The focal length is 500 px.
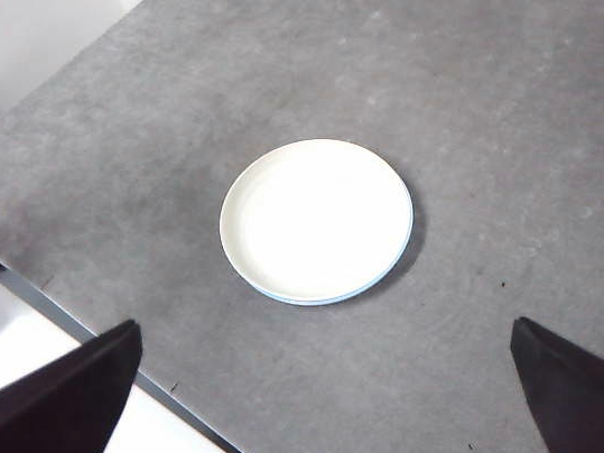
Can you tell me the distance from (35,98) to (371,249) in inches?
24.28

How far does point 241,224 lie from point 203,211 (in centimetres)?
7.5

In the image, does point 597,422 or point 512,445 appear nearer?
point 597,422

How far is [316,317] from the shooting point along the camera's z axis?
0.503 meters

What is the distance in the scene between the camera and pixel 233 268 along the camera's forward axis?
1.839 feet

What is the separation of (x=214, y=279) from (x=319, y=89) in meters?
0.302

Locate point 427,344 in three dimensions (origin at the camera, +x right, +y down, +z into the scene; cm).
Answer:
(11.5, 10.8, 46.0)

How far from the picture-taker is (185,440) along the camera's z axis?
0.468 metres

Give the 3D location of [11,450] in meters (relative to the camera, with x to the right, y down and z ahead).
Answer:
(-0.046, 0.035, 0.083)

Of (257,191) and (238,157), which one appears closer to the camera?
(257,191)

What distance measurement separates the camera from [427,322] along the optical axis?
471 millimetres

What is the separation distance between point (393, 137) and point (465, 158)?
91 millimetres

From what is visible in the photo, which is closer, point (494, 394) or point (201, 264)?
point (494, 394)

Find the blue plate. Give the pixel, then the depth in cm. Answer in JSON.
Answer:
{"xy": [390, 262], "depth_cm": 49.5}

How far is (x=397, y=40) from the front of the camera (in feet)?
2.311

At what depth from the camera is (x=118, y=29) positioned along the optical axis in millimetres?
876

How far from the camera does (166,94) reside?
0.748 m

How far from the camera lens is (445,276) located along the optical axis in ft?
1.616
